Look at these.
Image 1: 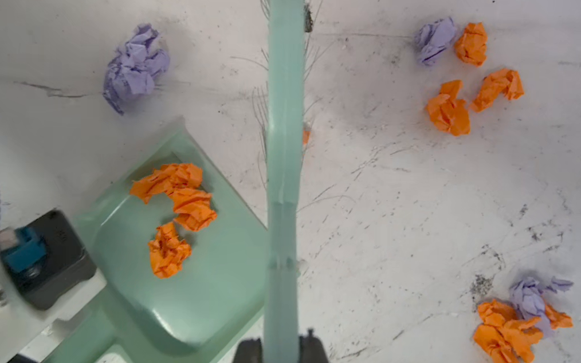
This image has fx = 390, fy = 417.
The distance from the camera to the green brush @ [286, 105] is nine centimetres.
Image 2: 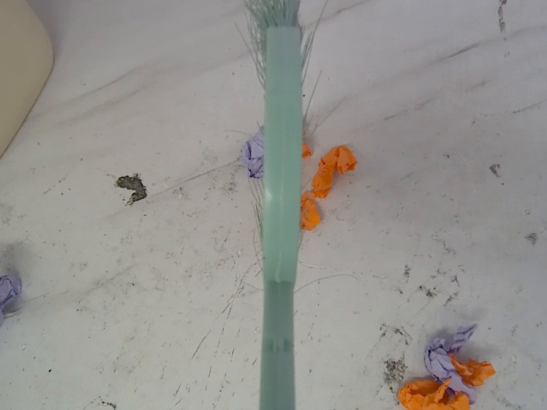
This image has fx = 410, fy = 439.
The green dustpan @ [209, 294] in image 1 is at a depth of thirty-one centimetres.
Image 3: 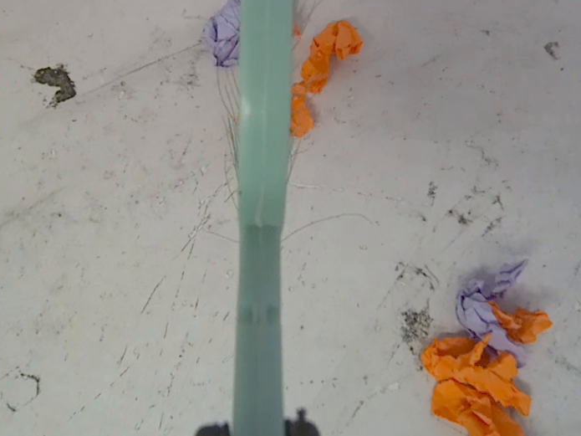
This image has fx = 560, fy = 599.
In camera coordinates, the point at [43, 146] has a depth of thirty-four centimetres.
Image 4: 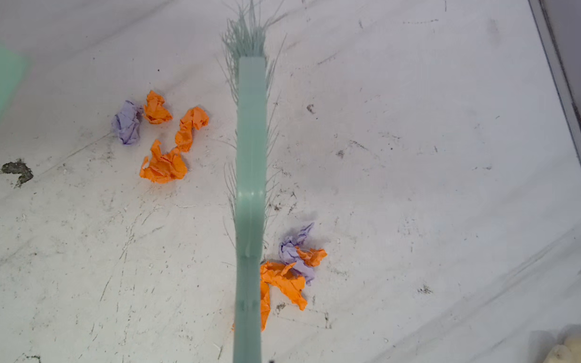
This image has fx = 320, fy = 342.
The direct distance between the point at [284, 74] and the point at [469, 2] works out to twenty-five centimetres.
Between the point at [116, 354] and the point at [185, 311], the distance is seven centimetres.
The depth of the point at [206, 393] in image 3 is thirty-one centimetres.
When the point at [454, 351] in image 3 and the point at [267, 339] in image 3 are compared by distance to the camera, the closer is the point at [267, 339] in image 3.
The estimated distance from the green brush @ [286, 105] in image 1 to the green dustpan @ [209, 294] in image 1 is twenty-five centimetres.
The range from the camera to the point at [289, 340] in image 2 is nine centimetres.
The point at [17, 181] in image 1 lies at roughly thirty centimetres from the camera.
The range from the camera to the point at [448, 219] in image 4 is thirty-four centimetres.
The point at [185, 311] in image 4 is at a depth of twenty-seven centimetres.
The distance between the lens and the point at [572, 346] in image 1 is thirty-three centimetres.
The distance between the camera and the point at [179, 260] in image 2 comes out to thirty-three centimetres.
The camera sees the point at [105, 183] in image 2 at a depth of thirty-six centimetres.
